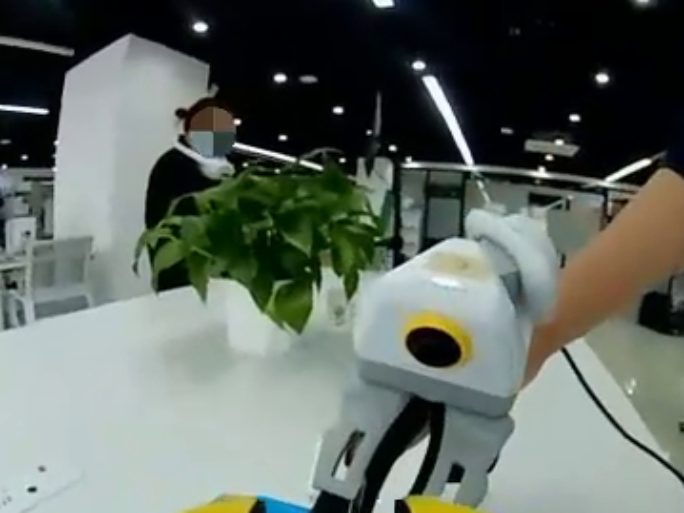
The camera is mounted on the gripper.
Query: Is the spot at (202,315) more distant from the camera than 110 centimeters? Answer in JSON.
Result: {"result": false}
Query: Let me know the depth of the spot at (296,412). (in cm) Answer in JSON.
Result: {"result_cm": 44.9}
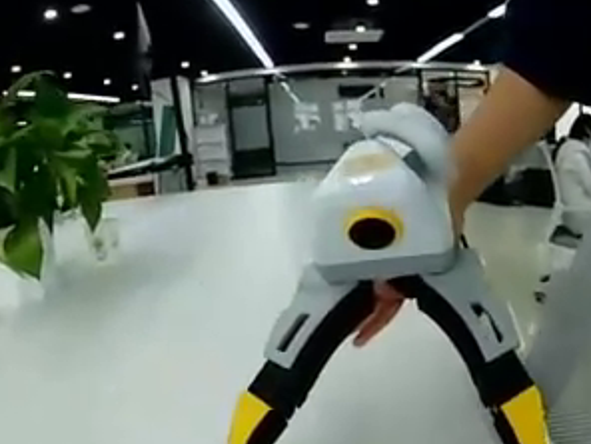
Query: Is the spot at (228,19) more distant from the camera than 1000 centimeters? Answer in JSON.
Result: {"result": false}
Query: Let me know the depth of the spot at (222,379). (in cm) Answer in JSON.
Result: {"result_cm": 34.5}
